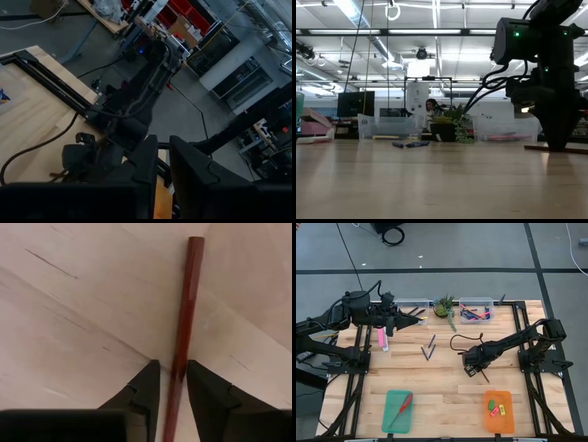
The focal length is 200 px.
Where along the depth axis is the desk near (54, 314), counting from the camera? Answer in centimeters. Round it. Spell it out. nine centimetres
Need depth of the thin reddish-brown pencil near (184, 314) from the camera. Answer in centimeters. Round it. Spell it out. eight centimetres
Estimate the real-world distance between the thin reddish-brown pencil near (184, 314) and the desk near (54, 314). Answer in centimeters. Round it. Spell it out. five centimetres
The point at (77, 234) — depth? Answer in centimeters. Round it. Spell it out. eight centimetres
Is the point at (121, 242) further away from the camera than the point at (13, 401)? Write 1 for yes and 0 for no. 0
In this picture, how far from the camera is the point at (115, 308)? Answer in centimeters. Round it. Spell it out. eight centimetres
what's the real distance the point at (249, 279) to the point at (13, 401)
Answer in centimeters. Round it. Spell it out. twelve centimetres
